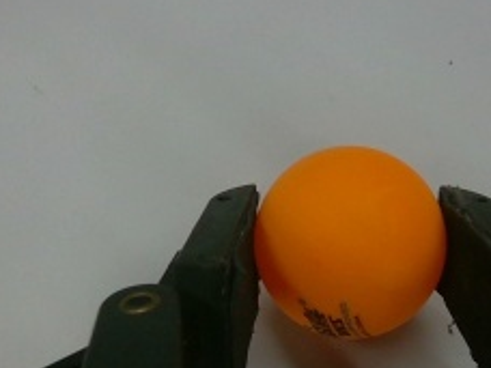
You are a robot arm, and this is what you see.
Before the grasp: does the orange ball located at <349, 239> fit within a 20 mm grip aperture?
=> No.
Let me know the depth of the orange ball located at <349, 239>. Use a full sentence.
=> The orange ball located at <349, 239> has a depth from the camera of 7.2 cm.
